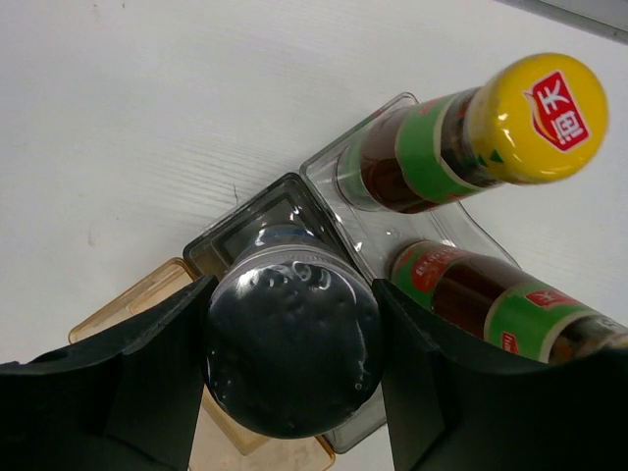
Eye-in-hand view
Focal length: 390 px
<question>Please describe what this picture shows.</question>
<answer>The picture shows a black gripper around a dark-lidded container above several trays on a white surface, with two bottles of dark contents bearing green and red labels to the right.</answer>
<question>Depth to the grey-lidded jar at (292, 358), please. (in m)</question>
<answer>Estimated at 0.105 m.</answer>
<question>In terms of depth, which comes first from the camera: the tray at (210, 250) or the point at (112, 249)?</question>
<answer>Should be the tray at (210, 250).</answer>
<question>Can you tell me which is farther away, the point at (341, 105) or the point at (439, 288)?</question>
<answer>That's the point at (341, 105).</answer>
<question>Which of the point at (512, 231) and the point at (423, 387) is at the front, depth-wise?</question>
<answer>Should be the point at (423, 387).</answer>
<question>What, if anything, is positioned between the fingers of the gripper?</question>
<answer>A container with a round, glossy dark lid is positioned between the gripper's fingers.</answer>
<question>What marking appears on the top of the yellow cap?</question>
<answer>The top of the yellow cap bears a red emblem with white characters.</answer>
